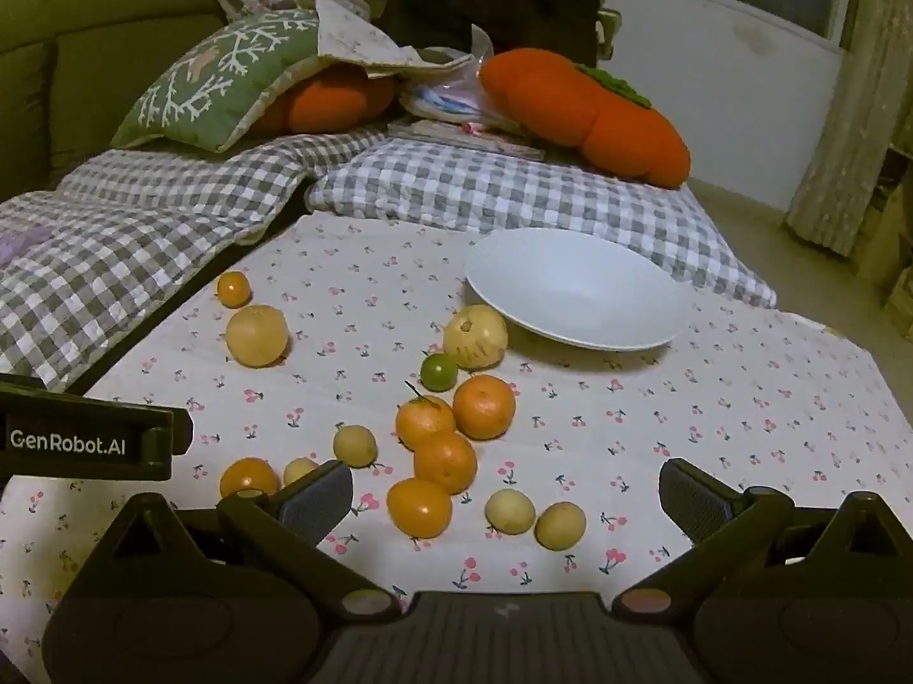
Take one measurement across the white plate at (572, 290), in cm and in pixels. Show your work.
Actual size: about 20.6 cm
Edge pixels: (464, 259), (684, 318)
Size in the image = sqrt((684 - 464)^2 + (318 - 259)^2) = 228 px
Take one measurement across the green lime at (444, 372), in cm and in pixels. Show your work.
Actual size: about 2.8 cm
Edge pixels: (419, 372), (458, 372)
Size in the image = 458 - 419 = 39 px
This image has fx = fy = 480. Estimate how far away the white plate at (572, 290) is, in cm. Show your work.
Distance from the camera = focal length * actual size / size in the image = 480 * 20.6 / 228 = 43.4 cm
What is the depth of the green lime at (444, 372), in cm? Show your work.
Distance from the camera = focal length * actual size / size in the image = 480 * 2.8 / 39 = 34.5 cm
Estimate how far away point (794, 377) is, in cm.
43.7
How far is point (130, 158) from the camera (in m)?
0.55
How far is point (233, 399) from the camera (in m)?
0.30
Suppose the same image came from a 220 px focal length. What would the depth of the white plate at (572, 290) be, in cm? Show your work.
Distance from the camera = focal length * actual size / size in the image = 220 * 20.6 / 228 = 19.9 cm
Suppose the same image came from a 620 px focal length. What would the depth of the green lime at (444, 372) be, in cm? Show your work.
Distance from the camera = focal length * actual size / size in the image = 620 * 2.8 / 39 = 44.5 cm
